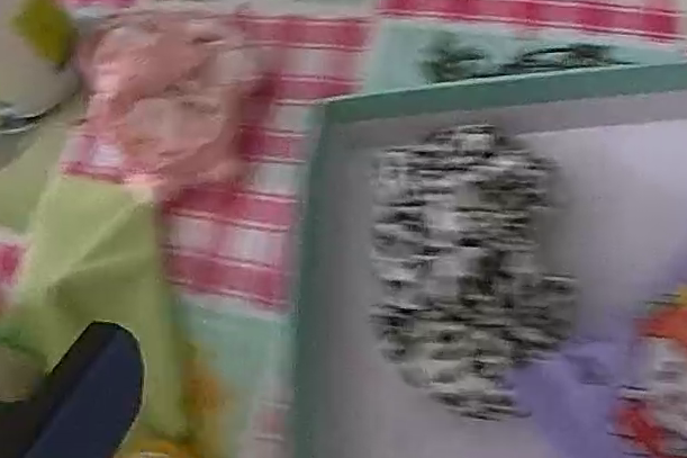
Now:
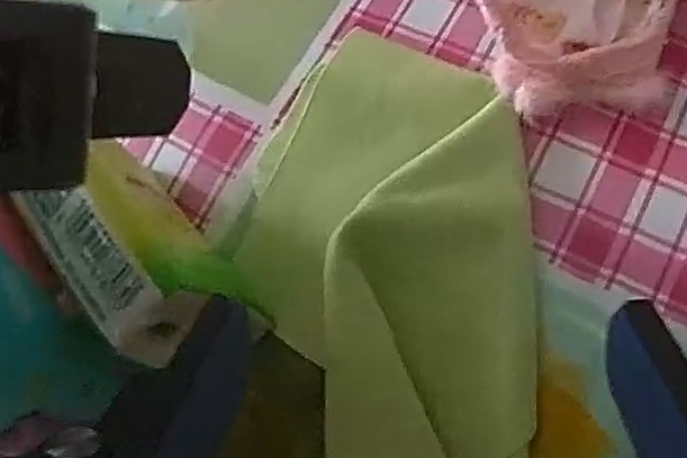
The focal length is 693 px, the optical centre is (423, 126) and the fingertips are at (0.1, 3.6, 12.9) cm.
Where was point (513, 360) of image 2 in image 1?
[160, 353]
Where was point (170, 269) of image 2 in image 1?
out of view
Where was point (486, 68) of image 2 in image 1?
[132, 180]
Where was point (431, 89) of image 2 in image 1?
[104, 201]
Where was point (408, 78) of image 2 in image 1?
[90, 198]
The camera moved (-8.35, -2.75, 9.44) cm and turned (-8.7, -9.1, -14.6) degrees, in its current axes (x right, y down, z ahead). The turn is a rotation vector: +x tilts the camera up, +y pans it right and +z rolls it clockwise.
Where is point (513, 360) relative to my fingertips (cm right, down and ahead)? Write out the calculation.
Match in image 1: (160, 353)
Lens distortion: too large to triangulate
Depth by eye ≈ 13.9 cm
Right of the camera ≈ 1.9 cm
Down from the camera ≈ 4.9 cm
Offset = (right, down, depth) − fingertips = (1.9, 4.9, 13.9) − (0.1, 3.6, 12.9) = (1.8, 1.3, 1.0) cm
Would closing now pinch that exact spot? maybe
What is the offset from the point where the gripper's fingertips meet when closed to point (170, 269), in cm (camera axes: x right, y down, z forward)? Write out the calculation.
Match in image 1: out of view, so can't triangulate
Depth by eye ≈ 12.5 cm
Right of the camera ≈ -4.9 cm
Down from the camera ≈ 2.8 cm
Offset = (right, down, depth) − fingertips = (-4.9, 2.8, 12.5) − (0.1, 3.6, 12.9) = (-5.0, -0.8, -0.4) cm
Would closing now pinch that exact spot? maybe
